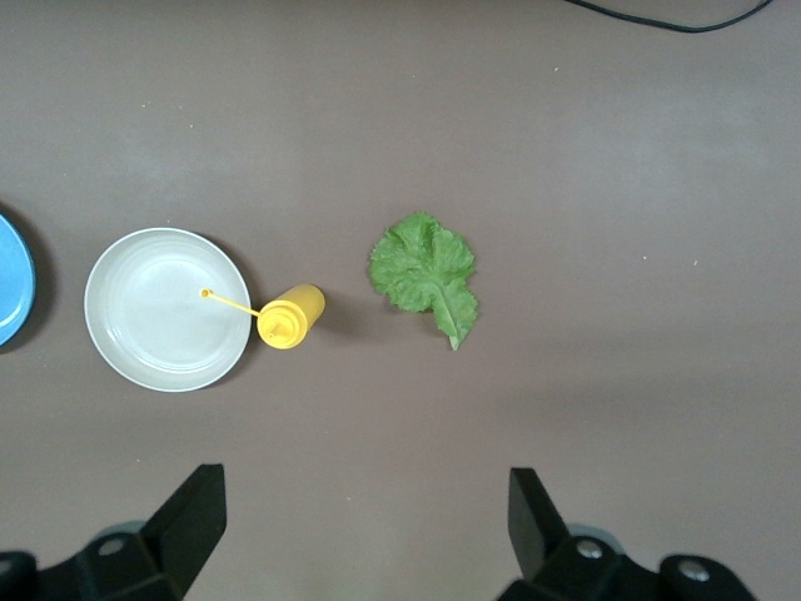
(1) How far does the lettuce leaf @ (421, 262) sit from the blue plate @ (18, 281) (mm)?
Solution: 482
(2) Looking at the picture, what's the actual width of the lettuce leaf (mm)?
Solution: 142
